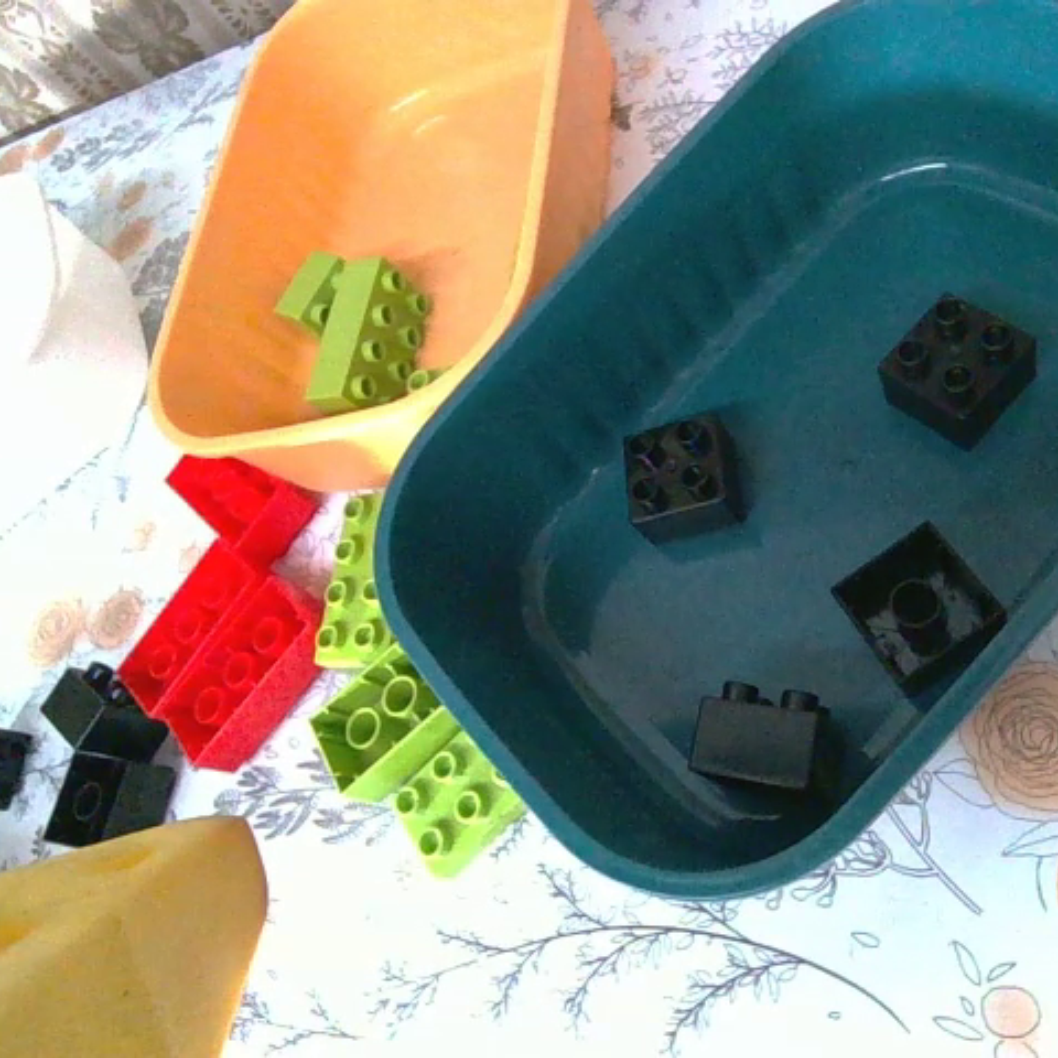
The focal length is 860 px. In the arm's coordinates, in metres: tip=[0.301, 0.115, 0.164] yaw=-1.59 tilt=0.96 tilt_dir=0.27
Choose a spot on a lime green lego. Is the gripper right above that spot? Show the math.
Lime green lego: at (457, 805)
Spot straight below the gripper: (888, 910)
Gap right in the picture ≈ -0.121 m
Gap up in the picture ≈ 0.033 m
Picture right, in the arm's axes = (cos(yaw), sin(yaw)) = (cos(-1.59), sin(-1.59)) = (-0.019, -1.000)
Picture up, in the arm's axes = (-sin(yaw), cos(yaw)) = (1.000, -0.019)
Move = gap right * picture right + gap up * picture up = -0.121 * (-0.019, -1.000) + 0.033 * (1.000, -0.019) = (0.035, 0.120) m
Goal = tip + move = (0.301, 0.115) + (0.035, 0.120) = (0.336, 0.235) m
Distance to move = sqrt(0.035^2 + 0.120^2) = 0.125 m
Lined up (within 0.02 m)? 0.125 >= 0.02, so no
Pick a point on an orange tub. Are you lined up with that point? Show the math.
Orange tub: at (422, 133)
Spot straight below the gripper: (888, 910)
Gap right in the picture ≈ -0.171 m
Gap up in the picture ≈ 0.350 m
Picture right, in the arm's axes = (cos(yaw), sin(yaw)) = (cos(-1.59), sin(-1.59)) = (-0.019, -1.000)
Picture up, in the arm's axes = (-sin(yaw), cos(yaw)) = (1.000, -0.019)
Move = gap right * picture right + gap up * picture up = -0.171 * (-0.019, -1.000) + 0.350 * (1.000, -0.019) = (0.353, 0.164) m
Goal = tip + move = (0.301, 0.115) + (0.353, 0.164) = (0.654, 0.279) m
Distance to move = sqrt(0.353^2 + 0.164^2) = 0.389 m
Lined up (within 0.02 m)? 0.389 >= 0.02, so no
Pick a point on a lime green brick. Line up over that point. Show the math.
Lime green brick: at (378, 732)
Spot straight below the gripper: (888, 910)
Gap right in the picture ≈ -0.146 m
Gap up in the picture ≈ 0.055 m
Picture right, in the arm's axes = (cos(yaw), sin(yaw)) = (cos(-1.59), sin(-1.59)) = (-0.019, -1.000)
Picture up, in the arm's axes = (-sin(yaw), cos(yaw)) = (1.000, -0.019)
Move = gap right * picture right + gap up * picture up = -0.146 * (-0.019, -1.000) + 0.055 * (1.000, -0.019) = (0.058, 0.145) m
Goal = tip + move = (0.301, 0.115) + (0.058, 0.145) = (0.359, 0.260) m
Distance to move = sqrt(0.058^2 + 0.145^2) = 0.156 m
Already lined up (within 0.02 m)? 0.156 >= 0.02, so no
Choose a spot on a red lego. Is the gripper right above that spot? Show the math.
Red lego: at (256, 512)
Spot straight below the gripper: (888, 910)
Gap right in the picture ≈ -0.215 m
Gap up in the picture ≈ 0.147 m
Picture right, in the arm's axes = (cos(yaw), sin(yaw)) = (cos(-1.59), sin(-1.59)) = (-0.019, -1.000)
Picture up, in the arm's axes = (-sin(yaw), cos(yaw)) = (1.000, -0.019)
Move = gap right * picture right + gap up * picture up = -0.215 * (-0.019, -1.000) + 0.147 * (1.000, -0.019) = (0.151, 0.212) m
Goal = tip + move = (0.301, 0.115) + (0.151, 0.212) = (0.452, 0.327) m
Distance to move = sqrt(0.151^2 + 0.212^2) = 0.260 m
Lined up (within 0.02 m)? 0.260 >= 0.02, so no
